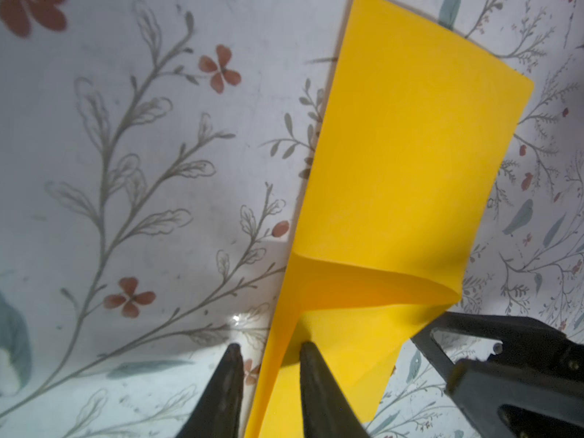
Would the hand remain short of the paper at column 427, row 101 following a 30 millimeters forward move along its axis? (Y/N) Y.
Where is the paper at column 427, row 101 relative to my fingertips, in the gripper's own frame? 68 millimeters right, then 82 millimeters up, then 53 millimeters forward.
